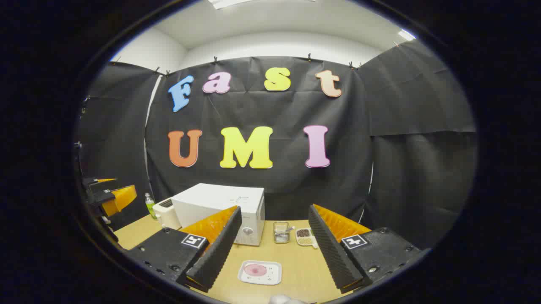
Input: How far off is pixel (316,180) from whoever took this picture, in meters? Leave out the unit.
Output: 0.869
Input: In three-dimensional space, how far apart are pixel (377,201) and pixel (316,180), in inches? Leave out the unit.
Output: 20.8
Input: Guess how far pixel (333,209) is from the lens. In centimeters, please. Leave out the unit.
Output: 86.9
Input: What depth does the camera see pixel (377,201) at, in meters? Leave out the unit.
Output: 0.714
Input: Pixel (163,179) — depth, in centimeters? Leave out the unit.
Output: 73.8
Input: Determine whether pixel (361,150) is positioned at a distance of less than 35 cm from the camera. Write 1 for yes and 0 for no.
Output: 0
